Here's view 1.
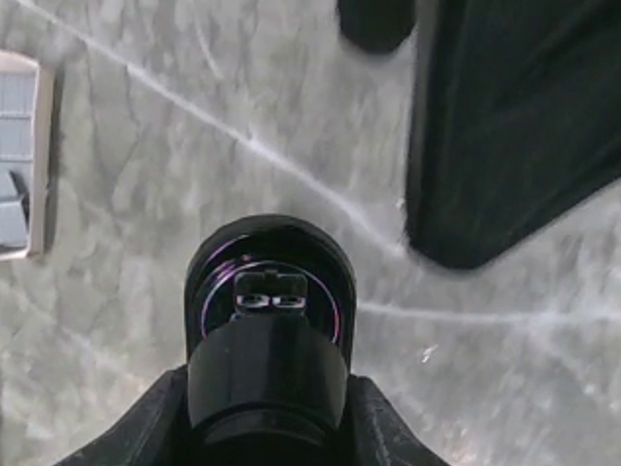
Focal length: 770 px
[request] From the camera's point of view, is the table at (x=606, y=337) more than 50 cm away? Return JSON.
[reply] {"value": false}
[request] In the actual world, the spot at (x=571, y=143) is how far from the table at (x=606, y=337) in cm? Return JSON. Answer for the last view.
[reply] {"value_cm": 14.0}
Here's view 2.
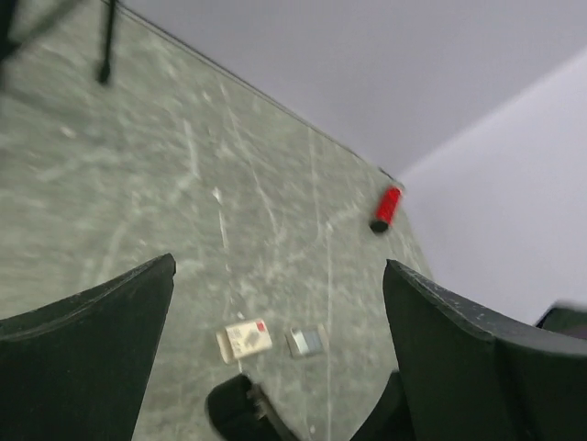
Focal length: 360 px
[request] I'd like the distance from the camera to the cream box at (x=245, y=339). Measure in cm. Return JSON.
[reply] {"value_cm": 35.9}
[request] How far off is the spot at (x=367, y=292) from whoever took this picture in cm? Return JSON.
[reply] {"value_cm": 60.3}
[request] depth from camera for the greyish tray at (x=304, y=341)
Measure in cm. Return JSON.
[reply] {"value_cm": 42.2}
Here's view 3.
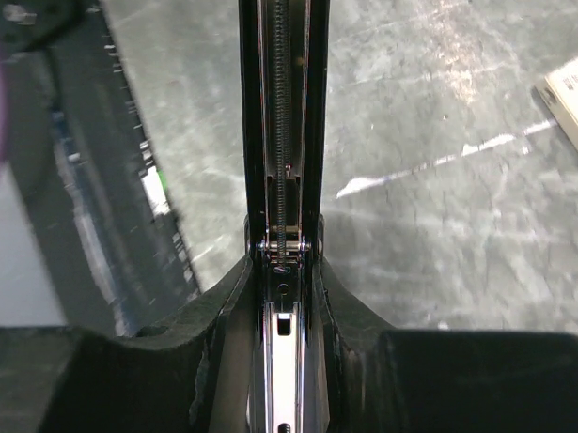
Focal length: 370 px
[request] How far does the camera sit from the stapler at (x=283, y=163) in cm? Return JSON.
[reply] {"value_cm": 11.7}
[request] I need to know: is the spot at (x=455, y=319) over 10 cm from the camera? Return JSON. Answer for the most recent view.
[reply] {"value": true}
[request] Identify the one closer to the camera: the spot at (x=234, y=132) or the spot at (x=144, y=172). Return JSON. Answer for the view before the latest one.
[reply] {"value": "spot at (x=144, y=172)"}
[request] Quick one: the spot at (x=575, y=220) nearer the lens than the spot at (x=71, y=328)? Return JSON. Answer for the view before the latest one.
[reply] {"value": false}
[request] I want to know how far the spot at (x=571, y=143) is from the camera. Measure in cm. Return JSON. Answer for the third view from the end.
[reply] {"value_cm": 10.8}
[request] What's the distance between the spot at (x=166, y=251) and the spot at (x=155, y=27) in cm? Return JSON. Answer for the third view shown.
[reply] {"value_cm": 13.7}
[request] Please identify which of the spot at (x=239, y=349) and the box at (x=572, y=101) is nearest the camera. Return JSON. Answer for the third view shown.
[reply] {"value": "spot at (x=239, y=349)"}
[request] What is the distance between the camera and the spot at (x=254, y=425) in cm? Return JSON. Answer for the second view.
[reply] {"value_cm": 19.1}
